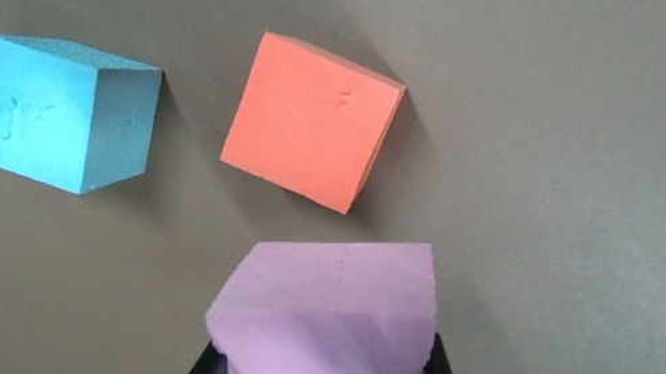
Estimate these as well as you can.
**Would the robot find the orange block at (312, 123) too wide for its fingers, which open to 5in?
(A) Yes
(B) No**
B

**If the orange block at (312, 123) had to go to where the pink block at (326, 366) is, what would the move be in the camera's left/right, up/down and forward/back directions?
(A) right: 0in; up: 3in; back: 3in
(B) right: 0in; down: 3in; back: 3in**
B

**Which way does the light blue block at (62, 115) have to go in the picture to reach the pink block at (326, 366)? Up or down?
(A) down
(B) up**
A

**The orange block at (312, 123) is the target. Which way does the light blue block at (62, 115) have to move in the image to reach it, right or left?
(A) right
(B) left**
A

**To get to the light blue block at (62, 115), which way along the depth axis does the pink block at (326, 366) move, closer to the camera or farther from it?
(A) closer
(B) farther**
B

